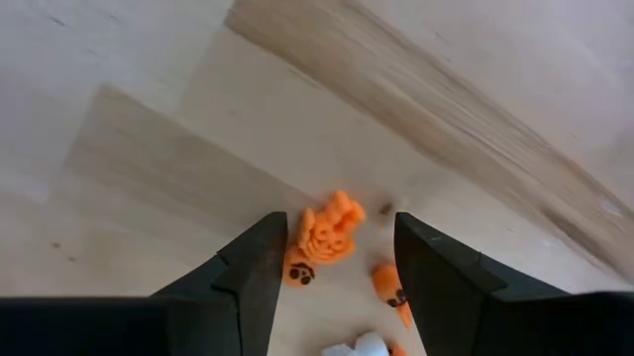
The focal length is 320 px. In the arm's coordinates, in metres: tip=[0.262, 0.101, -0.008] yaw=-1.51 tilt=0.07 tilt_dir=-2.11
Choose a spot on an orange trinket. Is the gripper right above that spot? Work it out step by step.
Orange trinket: pixel (323, 235)
Where the gripper would land: (346, 230)
Offset right in the picture ≈ -0.008 m
Offset up in the picture ≈ 0.001 m
Picture right, in the arm's axes = (cos(yaw), sin(yaw)) = (cos(-1.51), sin(-1.51)) = (0.061, -0.998)
Picture up, in the arm's axes = (-sin(yaw), cos(yaw)) = (0.998, 0.061)
Move = offset right · picture right + offset up · picture up = -0.008 · (0.061, -0.998) + 0.001 · (0.998, 0.061) = (0.001, 0.008) m
Goal = tip + move = (0.262, 0.101) + (0.001, 0.008) = (0.263, 0.109) m
Distance to move = √(0.001² + 0.008²) = 0.008 m
Lined up (within 0.02 m)? 0.008 < 0.02, so yes
